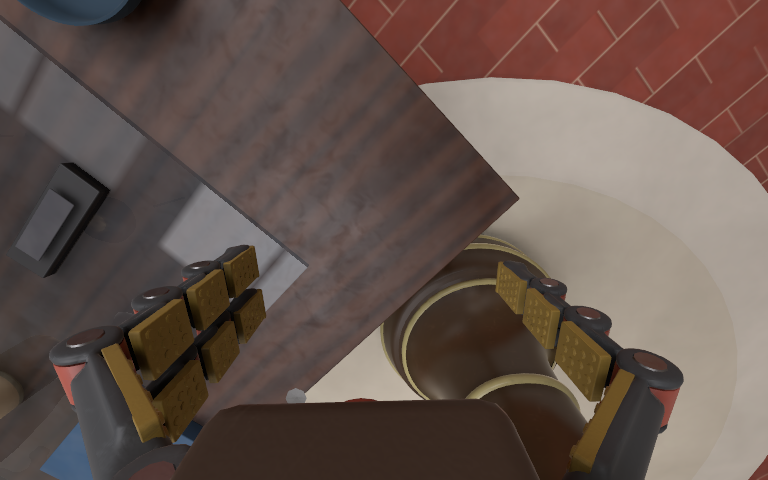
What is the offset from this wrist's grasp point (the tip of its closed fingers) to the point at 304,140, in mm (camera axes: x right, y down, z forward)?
(-93, -142, 190)

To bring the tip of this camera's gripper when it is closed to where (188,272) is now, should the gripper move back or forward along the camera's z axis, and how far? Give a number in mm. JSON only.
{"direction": "back", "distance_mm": 42}

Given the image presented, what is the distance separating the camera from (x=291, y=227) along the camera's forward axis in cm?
39.2

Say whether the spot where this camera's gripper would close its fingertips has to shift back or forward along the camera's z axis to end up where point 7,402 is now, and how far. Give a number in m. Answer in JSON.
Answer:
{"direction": "forward", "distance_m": 0.283}

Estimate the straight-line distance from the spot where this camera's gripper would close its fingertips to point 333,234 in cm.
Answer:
23.9

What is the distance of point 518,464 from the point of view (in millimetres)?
24

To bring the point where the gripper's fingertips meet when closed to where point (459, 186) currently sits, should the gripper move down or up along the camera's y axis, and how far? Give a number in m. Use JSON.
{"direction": "up", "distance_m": 0.090}

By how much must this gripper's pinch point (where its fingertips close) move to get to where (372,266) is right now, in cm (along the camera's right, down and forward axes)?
(-1.3, 1.5, 24.4)

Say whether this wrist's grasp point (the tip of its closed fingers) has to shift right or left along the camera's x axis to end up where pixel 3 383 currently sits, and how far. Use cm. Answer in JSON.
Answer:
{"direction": "left", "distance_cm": 57.6}

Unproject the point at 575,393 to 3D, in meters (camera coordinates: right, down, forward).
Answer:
(0.724, 0.580, 1.118)

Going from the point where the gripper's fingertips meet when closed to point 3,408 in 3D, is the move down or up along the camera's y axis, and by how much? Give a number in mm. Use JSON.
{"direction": "down", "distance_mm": 232}

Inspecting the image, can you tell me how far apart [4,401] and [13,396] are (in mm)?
11

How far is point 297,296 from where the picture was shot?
42.5cm

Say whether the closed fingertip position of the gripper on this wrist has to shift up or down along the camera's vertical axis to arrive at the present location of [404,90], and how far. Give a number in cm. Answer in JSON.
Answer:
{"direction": "up", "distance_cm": 19.4}

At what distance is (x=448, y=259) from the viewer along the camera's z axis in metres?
0.41

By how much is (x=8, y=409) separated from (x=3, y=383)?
0.04 m

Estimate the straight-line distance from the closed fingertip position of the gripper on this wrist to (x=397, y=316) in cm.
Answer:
66.7

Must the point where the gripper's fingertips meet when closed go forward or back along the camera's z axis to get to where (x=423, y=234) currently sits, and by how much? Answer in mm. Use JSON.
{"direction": "forward", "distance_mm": 229}

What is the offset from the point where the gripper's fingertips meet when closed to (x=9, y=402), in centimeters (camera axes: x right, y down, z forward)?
(-57.1, 22.7, 28.5)
